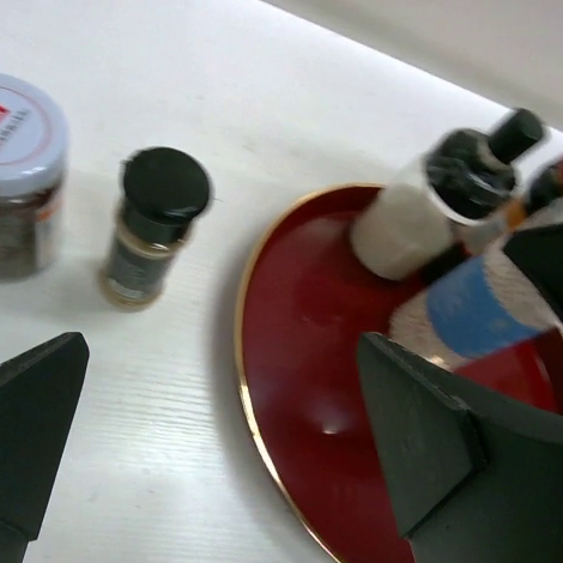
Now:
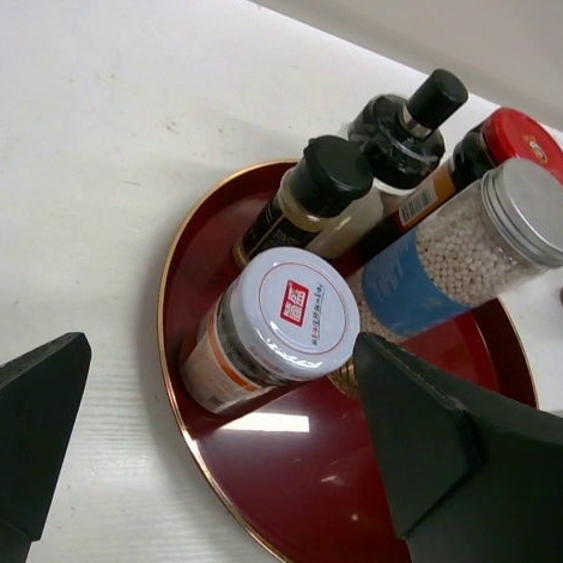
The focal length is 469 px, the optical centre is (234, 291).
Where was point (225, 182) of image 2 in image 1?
[301, 202]
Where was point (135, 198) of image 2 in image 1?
[216, 212]
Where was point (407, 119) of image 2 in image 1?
[483, 153]
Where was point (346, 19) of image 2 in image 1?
[422, 44]
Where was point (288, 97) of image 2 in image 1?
[361, 121]
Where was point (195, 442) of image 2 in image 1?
[261, 442]
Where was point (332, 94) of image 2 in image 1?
[404, 118]
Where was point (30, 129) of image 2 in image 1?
[127, 146]
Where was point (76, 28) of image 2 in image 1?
[169, 53]
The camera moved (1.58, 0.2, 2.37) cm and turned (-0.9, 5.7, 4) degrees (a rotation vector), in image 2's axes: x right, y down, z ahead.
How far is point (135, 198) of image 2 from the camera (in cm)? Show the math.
Match in image 1: (216, 212)
Lens distortion: small
Corrected for the turn = (216, 212) rotated by (0.9, -5.7, -4) degrees = (163, 207)
Shift in x = 163 - 135 = 28 px
Pixels from centre = 163 - 234 = -71 px
Depth = (focal length * move right - pixels from centre * move ahead) / shift = (469 * 1.58 - (-71) * 2.37) / 28 = (741.02 - (-168.27)) / 28 = 909.29 / 28 = 32.5 cm
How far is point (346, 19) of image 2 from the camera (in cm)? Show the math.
Match in image 1: (422, 44)
Lens distortion: small
Corrected for the turn = (422, 44) rotated by (0.9, -5.7, -4) degrees = (354, 32)
Shift in y = 32 - 19 = 13 px
Pixels from centre = 32 - 291 = -259 px
Depth = (focal length * move down - pixels from centre * move ahead) / shift = (469 * 0.2 - (-259) * 2.37) / 13 = (93.8 - (-613.83)) / 13 = 707.63 / 13 = 54.4 cm
